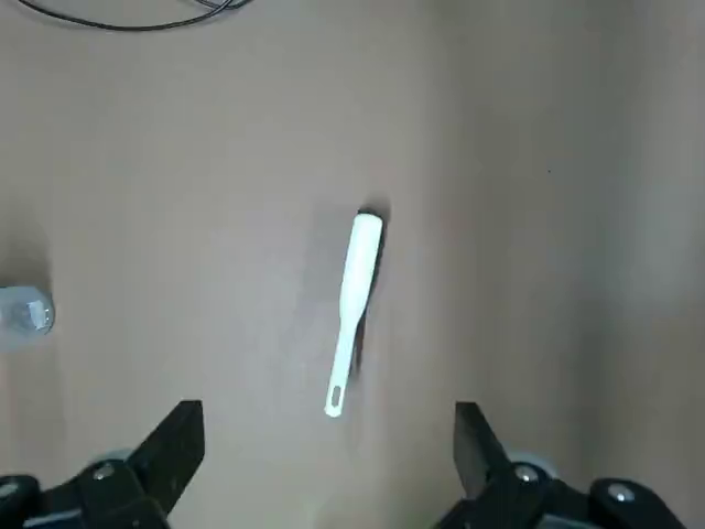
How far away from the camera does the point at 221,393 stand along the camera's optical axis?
665mm

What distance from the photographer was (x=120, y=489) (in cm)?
9.1

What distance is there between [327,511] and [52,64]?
79.3 cm

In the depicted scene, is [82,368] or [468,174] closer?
[468,174]

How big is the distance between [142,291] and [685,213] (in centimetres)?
80.1

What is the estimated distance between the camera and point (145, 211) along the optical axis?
24.99 inches

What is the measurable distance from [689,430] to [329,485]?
0.553 m

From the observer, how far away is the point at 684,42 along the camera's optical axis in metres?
0.572

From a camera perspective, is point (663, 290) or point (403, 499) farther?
point (403, 499)

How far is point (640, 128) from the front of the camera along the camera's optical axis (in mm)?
587

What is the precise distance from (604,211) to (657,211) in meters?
0.074

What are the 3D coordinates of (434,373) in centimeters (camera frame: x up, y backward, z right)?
(-15.4, -64.4, 12.1)

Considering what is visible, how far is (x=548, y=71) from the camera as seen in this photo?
1.915 ft

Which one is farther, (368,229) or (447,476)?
(447,476)

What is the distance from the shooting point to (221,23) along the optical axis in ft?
1.959

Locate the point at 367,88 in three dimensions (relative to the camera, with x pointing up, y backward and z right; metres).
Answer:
(0.255, -0.598, 0.018)

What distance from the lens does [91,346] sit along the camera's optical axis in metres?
0.665
